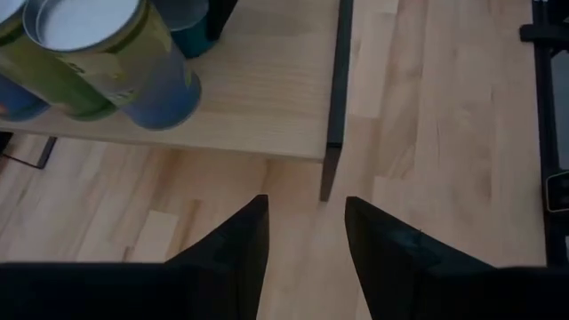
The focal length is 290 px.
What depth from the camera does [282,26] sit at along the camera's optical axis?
268 millimetres

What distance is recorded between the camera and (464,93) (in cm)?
39.7

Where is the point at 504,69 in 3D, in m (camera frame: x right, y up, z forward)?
(0.310, 0.133, 0.405)

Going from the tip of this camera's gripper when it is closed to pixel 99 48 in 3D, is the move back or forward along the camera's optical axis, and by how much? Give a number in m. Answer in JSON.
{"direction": "forward", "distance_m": 0.043}

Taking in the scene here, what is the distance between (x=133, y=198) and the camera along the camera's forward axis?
1.246 ft

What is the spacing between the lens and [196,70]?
0.845ft

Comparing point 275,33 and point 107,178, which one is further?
point 107,178

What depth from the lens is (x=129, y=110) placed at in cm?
21.0

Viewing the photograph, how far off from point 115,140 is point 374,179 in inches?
11.32

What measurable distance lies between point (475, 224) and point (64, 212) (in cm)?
52.2

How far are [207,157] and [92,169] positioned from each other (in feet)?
0.54

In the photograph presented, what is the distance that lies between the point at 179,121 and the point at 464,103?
37.0 centimetres

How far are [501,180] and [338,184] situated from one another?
202 mm

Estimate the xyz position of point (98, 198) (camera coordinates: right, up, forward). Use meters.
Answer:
(-0.253, -0.048, 0.384)

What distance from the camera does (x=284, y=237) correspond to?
1.138ft

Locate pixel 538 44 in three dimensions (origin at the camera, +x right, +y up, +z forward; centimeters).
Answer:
(36.6, 17.2, 41.4)

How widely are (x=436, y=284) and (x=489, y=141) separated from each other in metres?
0.40

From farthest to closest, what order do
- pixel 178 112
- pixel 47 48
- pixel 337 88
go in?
pixel 178 112 → pixel 337 88 → pixel 47 48

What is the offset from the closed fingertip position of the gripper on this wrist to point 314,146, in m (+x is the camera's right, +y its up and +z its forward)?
(0.011, 0.032, 0.116)

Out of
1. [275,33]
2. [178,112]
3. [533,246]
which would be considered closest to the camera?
[178,112]

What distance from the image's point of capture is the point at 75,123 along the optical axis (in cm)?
24.8

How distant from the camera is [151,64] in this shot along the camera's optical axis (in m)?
0.18

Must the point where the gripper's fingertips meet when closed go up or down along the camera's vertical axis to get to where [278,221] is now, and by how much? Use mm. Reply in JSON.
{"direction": "down", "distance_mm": 53}

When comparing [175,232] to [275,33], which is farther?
[175,232]

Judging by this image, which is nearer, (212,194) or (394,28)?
(212,194)

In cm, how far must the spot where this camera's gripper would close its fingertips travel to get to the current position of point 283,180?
26.3

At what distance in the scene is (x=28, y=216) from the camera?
0.38 metres
